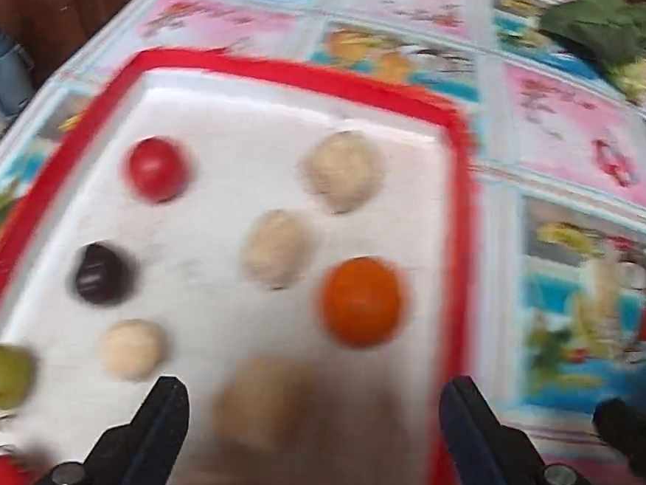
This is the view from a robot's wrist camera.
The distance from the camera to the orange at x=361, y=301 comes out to 165 mm.
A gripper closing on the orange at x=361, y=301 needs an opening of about 31 mm.
